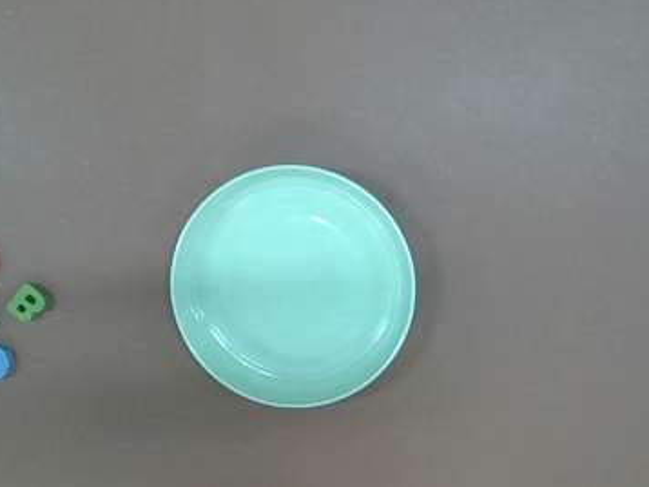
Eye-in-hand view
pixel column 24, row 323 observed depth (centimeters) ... 61.8
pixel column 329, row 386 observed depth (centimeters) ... 58.1
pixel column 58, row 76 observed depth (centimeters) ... 59.5
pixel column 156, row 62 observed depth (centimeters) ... 58.6
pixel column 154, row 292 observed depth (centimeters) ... 60.4
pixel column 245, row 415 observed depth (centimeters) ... 60.6
